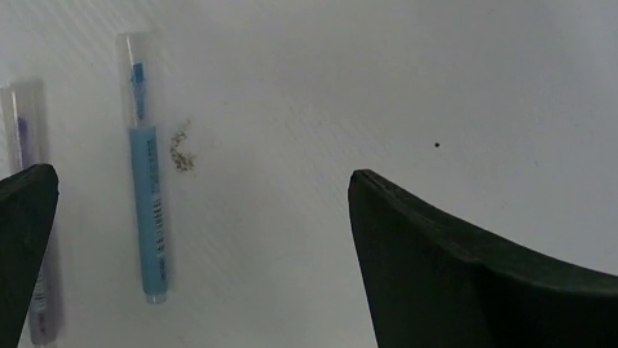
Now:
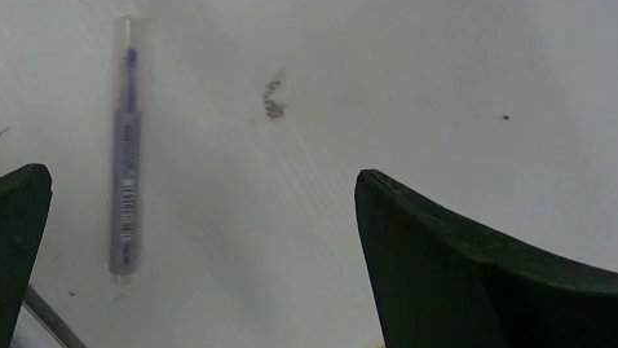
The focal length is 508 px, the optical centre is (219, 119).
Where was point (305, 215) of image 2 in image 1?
[242, 267]
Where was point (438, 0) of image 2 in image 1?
[360, 33]
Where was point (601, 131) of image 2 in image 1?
[563, 152]
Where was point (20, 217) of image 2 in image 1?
on the gripper
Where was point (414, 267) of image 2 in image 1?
on the gripper
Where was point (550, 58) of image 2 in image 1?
[494, 81]
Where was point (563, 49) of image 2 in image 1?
[507, 70]
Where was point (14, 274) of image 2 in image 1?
on the gripper
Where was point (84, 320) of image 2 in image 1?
out of view
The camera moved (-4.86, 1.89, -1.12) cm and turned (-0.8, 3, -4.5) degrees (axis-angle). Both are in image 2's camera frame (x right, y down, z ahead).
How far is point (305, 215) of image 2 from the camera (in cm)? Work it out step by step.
In image 1: (242, 267)
Lens distortion: small
With the camera's turn undone = (242, 267) rotated by (0.8, -3, 4.5) degrees = (204, 260)
Shift in x = 204 - 305 = -101 px
Pixels from centre = 204 - 219 = -15 px
Depth = (focal length · move right - pixels from centre · move ahead) / shift = (508 · (-4.86) - (-15) · (-1.12)) / (-101) = (-2468.88 - 16.8) / (-101) = -2485.68 / (-101) = 24.6 cm
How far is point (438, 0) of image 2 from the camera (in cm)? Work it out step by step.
In image 1: (360, 33)
Lens distortion: small
With the camera's turn undone = (360, 33) rotated by (0.8, -3, 4.5) degrees = (339, 37)
Shift in x = 339 - 438 = -99 px
Pixels from centre = 339 - 219 = 120 px
Depth = (focal length · move right - pixels from centre · move ahead) / shift = (508 · (-4.86) - 120 · (-1.12)) / (-99) = (-2468.88 - (-134.4)) / (-99) = -2334.48 / (-99) = 23.6 cm
